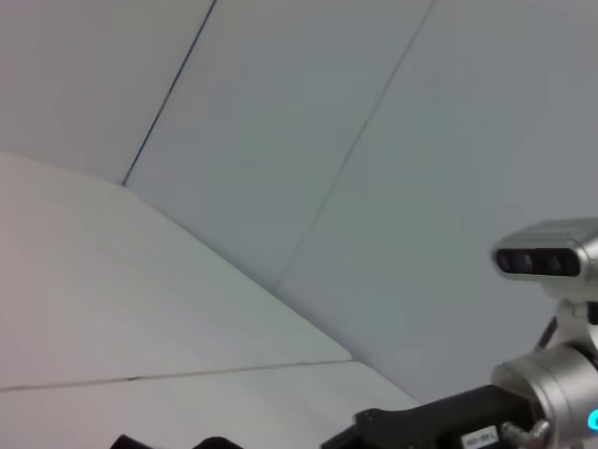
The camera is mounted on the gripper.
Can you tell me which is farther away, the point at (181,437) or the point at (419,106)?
the point at (419,106)
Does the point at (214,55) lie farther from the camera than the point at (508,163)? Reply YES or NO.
YES
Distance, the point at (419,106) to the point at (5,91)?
60.3 centimeters
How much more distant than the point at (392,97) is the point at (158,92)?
15.5 centimeters
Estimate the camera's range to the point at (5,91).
91.4 centimeters
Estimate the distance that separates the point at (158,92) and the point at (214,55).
12.0 centimeters
